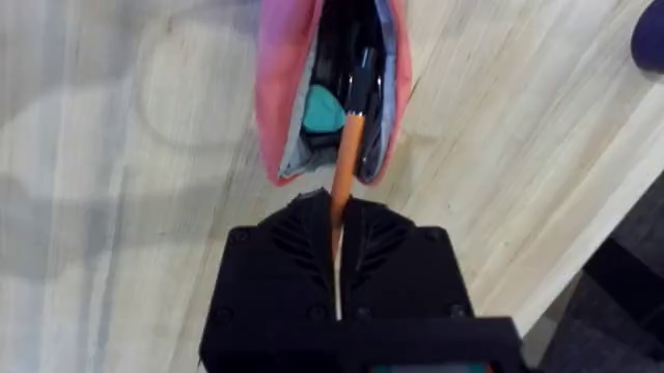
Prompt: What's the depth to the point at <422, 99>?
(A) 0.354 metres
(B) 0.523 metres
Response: A

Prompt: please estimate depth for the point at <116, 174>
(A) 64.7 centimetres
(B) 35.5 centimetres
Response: B

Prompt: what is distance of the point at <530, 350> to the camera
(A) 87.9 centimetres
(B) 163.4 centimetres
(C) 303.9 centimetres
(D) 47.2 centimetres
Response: B

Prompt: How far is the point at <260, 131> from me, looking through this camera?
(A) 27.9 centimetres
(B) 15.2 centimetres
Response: A

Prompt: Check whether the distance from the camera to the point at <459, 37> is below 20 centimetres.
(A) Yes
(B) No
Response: B

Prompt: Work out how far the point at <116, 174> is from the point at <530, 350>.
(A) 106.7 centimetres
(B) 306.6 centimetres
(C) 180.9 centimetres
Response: C

